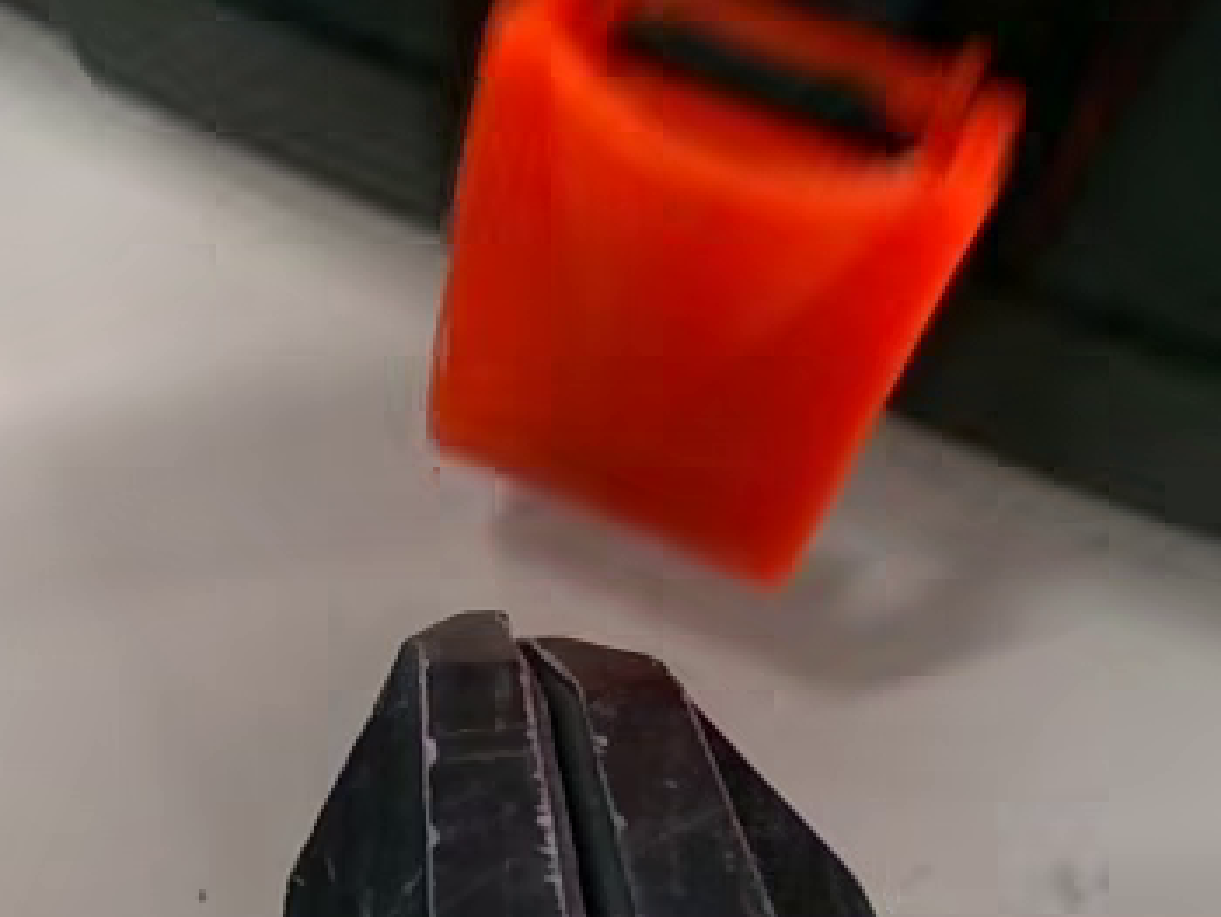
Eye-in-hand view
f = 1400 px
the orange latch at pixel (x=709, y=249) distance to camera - 0.073 metres
